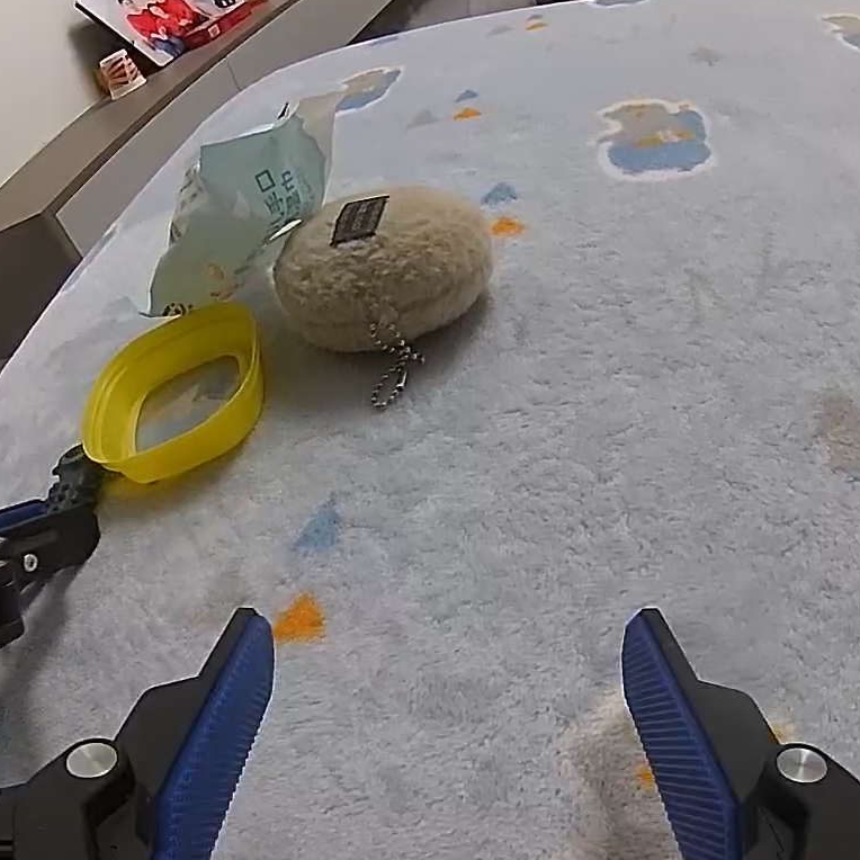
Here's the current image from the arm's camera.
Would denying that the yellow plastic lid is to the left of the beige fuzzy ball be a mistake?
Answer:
Yes
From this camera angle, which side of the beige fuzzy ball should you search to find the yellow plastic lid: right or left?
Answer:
Left
